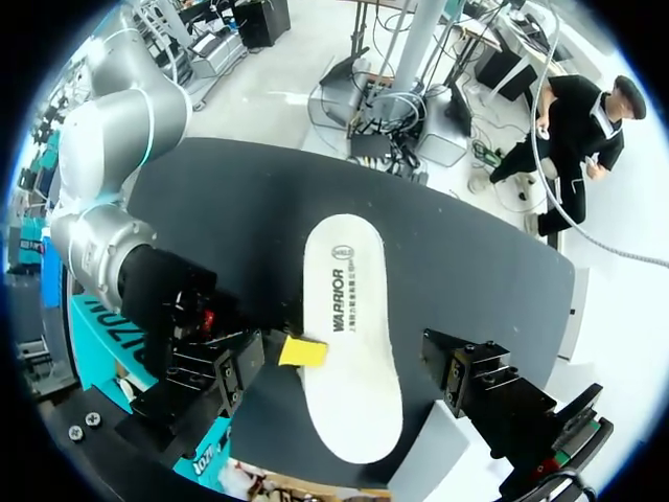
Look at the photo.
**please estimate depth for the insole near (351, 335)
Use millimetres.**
The depth is 169 mm.

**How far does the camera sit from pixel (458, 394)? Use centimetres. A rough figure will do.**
Looks like 6 cm.

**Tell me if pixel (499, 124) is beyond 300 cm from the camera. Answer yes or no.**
no

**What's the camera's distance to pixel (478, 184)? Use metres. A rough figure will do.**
Its depth is about 1.11 m.

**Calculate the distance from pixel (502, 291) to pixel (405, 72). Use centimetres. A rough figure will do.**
Looks like 92 cm.

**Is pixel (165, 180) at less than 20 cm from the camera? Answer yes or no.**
no

